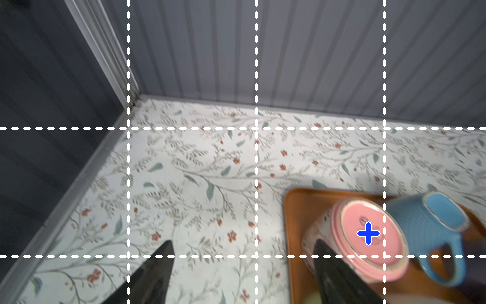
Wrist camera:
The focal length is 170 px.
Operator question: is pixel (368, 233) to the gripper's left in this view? no
